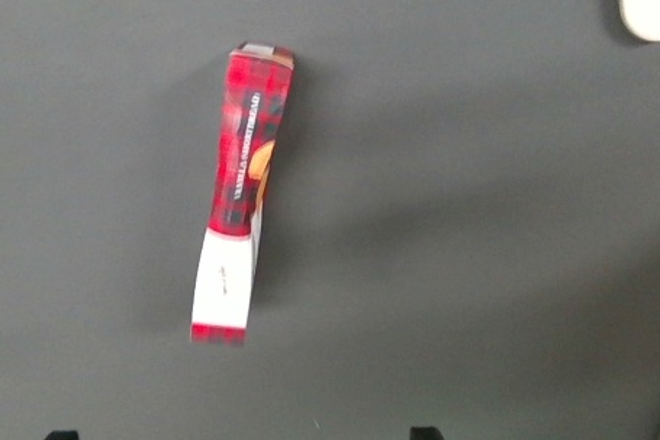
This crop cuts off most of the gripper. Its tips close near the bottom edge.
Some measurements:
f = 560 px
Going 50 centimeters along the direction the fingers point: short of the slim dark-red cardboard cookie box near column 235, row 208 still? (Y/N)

N

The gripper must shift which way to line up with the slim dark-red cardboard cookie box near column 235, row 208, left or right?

Left

